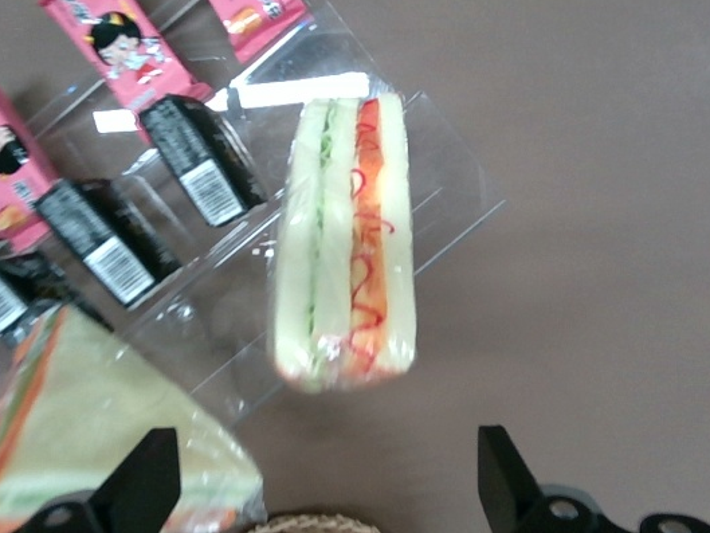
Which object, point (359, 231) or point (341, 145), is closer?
point (359, 231)

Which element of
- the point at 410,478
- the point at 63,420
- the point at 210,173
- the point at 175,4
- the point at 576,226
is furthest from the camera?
the point at 410,478

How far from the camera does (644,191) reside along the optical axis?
0.428m

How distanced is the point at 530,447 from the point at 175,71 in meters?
0.418

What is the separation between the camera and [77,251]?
27.5cm

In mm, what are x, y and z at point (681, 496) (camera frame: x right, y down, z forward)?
(304, 214, 476)

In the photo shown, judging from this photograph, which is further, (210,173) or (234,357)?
(234,357)

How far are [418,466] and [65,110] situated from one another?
41.2 centimetres

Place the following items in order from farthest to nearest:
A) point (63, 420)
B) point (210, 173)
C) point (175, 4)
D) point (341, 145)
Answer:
point (175, 4)
point (210, 173)
point (341, 145)
point (63, 420)

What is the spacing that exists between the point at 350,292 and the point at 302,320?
2.1 centimetres

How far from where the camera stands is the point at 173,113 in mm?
265

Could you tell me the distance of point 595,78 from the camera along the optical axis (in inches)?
16.17

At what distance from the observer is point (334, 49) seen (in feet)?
1.302

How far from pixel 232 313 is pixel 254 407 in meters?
0.084

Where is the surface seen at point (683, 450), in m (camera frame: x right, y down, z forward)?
(0.302, 0.169, 0.469)

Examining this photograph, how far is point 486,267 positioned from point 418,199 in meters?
0.082

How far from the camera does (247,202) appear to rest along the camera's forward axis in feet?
0.918

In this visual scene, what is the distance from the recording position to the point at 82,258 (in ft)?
0.906

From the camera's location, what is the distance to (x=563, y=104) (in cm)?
41.3

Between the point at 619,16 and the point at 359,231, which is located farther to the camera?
the point at 619,16

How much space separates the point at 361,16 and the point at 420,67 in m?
0.060

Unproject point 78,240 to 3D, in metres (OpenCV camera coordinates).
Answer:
(-0.146, -0.013, 0.274)

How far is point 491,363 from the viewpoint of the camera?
1.466ft
